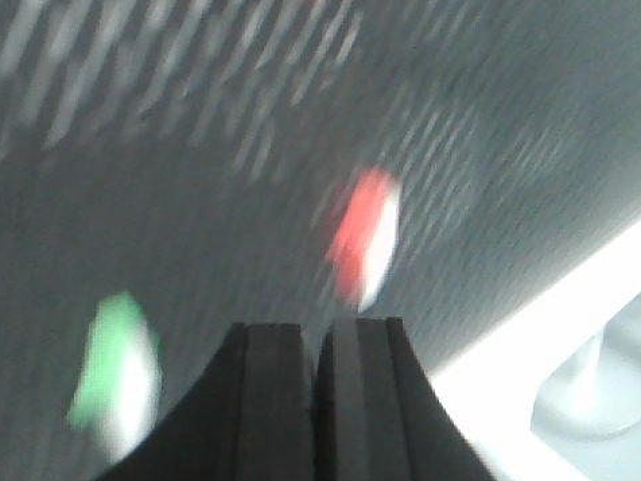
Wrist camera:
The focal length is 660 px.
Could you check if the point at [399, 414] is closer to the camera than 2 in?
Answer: nope
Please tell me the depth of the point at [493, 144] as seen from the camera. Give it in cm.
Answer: 37.7 cm
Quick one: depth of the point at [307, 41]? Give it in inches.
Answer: 10.3 in
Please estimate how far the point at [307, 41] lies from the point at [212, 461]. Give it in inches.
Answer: 8.4 in
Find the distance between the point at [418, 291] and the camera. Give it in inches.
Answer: 15.6 in
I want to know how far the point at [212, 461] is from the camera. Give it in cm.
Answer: 7.5 cm
